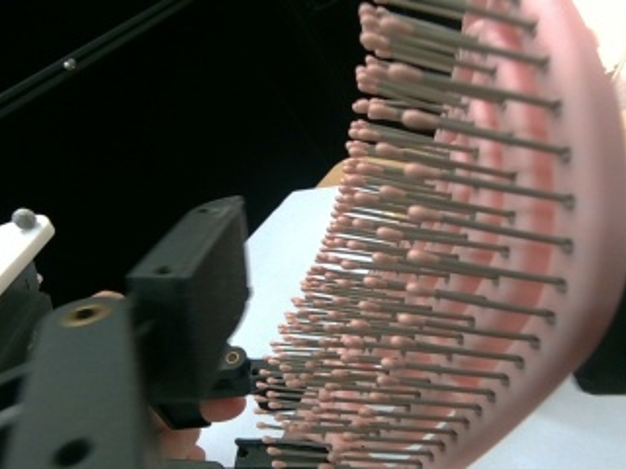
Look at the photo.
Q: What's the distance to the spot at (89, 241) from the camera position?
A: around 1.083 metres
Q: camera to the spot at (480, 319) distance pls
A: around 0.067 metres
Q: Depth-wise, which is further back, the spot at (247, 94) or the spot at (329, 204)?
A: the spot at (247, 94)
